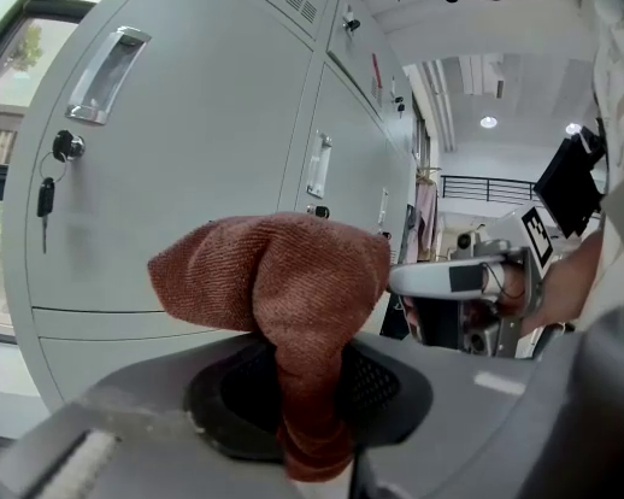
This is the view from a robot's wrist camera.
the spot at x=192, y=142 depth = 6 inches
d(the spot at x=192, y=142, the cloth located at x=276, y=282) = 7 inches
distance the spot at x=143, y=159 to the spot at x=183, y=134 = 2 inches
shallower of the cloth located at x=276, y=282 and the spot at x=147, y=330 = the cloth located at x=276, y=282
the spot at x=301, y=99 camera distance = 9 inches
